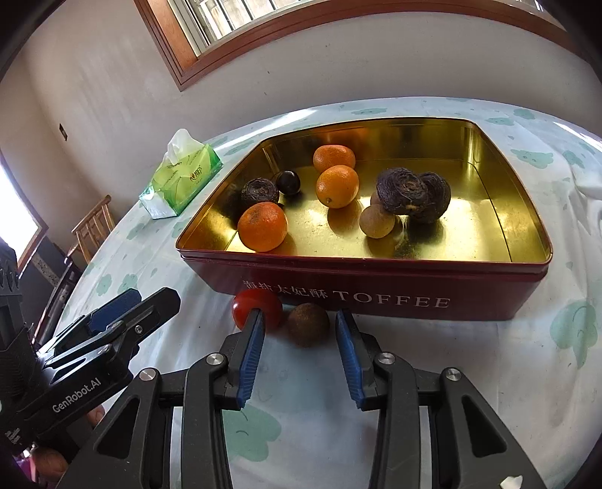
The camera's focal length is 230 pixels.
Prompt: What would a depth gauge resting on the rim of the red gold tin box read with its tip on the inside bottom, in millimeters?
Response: 49 millimetres

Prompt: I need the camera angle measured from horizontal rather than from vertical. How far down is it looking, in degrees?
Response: 43 deg

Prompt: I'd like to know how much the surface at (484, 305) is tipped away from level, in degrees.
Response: 89 deg

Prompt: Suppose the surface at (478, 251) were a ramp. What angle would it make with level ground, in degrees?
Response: 1 deg

